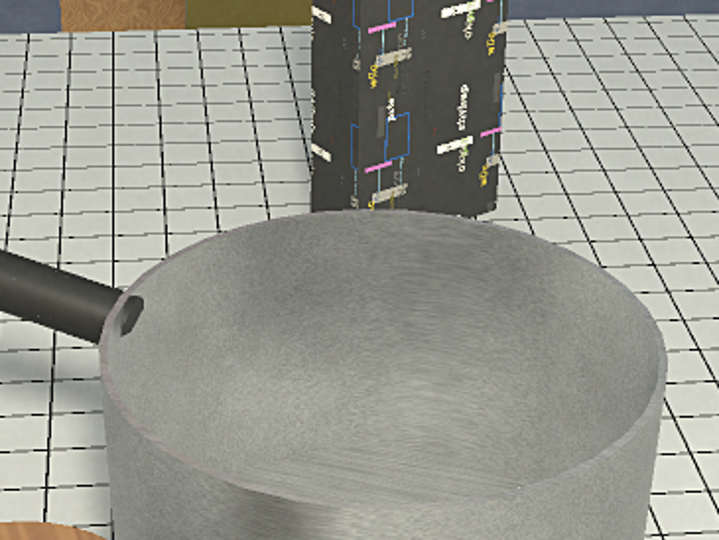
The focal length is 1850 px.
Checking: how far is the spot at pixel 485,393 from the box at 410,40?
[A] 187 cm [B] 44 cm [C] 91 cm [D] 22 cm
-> D
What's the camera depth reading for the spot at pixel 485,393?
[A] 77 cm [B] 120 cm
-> A
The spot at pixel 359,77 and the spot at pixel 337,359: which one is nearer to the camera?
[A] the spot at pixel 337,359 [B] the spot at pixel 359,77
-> A
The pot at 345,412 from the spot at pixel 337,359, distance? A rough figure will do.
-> 3 cm
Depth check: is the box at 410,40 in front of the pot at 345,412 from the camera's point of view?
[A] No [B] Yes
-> A
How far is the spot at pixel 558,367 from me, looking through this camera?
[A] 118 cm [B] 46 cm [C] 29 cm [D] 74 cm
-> D
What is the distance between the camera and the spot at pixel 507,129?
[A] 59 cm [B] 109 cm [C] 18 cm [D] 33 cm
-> B
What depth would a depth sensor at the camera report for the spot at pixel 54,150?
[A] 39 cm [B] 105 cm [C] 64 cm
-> B
